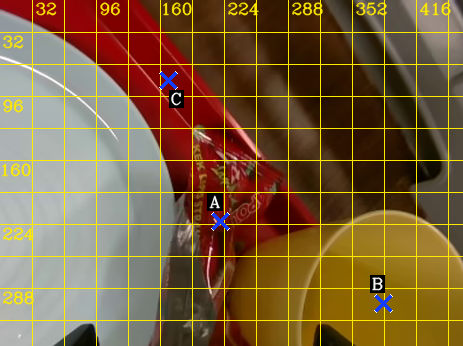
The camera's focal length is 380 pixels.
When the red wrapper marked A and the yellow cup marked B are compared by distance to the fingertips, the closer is the red wrapper.
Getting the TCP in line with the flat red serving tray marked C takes 19 millimetres left and 48 millimetres up.
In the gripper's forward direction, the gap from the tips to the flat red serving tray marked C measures 123 millimetres.
